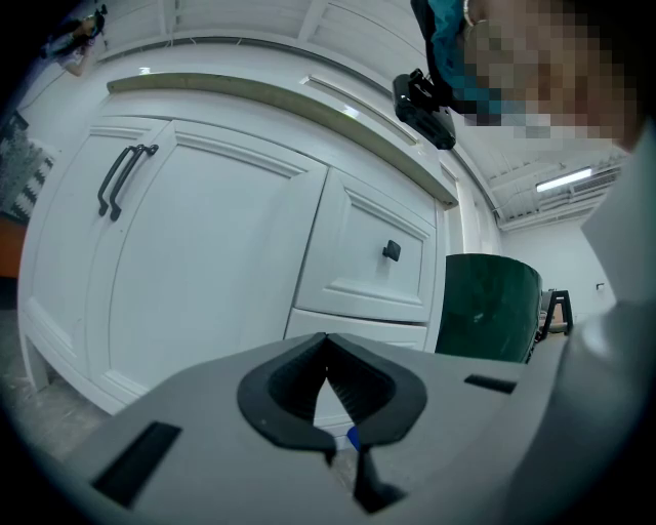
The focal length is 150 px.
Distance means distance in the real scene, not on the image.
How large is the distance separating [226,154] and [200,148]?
4.5 cm

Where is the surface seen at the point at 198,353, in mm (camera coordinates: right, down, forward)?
(-156, 111, 141)

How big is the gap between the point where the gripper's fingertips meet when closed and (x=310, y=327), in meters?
0.092

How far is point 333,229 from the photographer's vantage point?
0.222 metres

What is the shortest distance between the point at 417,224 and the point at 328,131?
26.1 centimetres

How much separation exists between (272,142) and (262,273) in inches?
7.99

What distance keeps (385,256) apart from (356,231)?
7.4cm

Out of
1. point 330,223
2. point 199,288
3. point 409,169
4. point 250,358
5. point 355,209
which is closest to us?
point 250,358

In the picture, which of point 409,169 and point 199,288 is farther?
point 409,169

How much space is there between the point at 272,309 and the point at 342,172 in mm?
237

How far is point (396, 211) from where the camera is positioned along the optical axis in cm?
27.6

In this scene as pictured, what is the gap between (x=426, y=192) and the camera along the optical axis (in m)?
0.340

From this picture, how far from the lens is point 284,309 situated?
0.609 feet

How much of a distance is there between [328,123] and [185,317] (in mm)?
382

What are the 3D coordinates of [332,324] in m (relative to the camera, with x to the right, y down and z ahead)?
(0.009, 0.085, 0.204)

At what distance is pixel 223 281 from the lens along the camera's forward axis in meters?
0.165

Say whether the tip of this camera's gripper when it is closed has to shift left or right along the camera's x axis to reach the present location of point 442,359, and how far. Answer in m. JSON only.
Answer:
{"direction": "right", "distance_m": 0.052}

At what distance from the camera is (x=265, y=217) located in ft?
0.626

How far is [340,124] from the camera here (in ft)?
0.761

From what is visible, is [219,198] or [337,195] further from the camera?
[337,195]

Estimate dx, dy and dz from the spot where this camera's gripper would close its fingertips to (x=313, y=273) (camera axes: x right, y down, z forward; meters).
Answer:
(-0.025, -0.040, 0.093)

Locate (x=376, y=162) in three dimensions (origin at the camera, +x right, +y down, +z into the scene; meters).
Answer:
(0.104, -0.207, 0.277)

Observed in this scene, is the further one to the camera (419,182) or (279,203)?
(419,182)

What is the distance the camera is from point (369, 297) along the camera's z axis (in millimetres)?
234

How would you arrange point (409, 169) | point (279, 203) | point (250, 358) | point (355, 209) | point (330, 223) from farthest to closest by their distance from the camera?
1. point (409, 169)
2. point (355, 209)
3. point (330, 223)
4. point (279, 203)
5. point (250, 358)

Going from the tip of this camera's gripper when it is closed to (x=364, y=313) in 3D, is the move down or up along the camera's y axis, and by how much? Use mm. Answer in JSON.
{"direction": "down", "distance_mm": 24}

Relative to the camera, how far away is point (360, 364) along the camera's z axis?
72 millimetres
